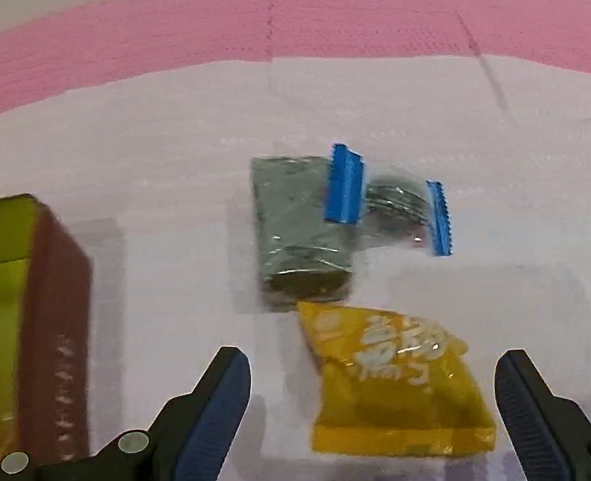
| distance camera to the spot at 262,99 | 10.0 inches |
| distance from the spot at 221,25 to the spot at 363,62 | 4.6 inches |
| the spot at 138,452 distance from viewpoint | 2.9 inches |
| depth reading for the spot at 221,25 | 12.0 inches |
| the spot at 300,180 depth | 7.4 inches |
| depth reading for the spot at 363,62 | 10.6 inches |
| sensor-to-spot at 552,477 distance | 2.5 inches |
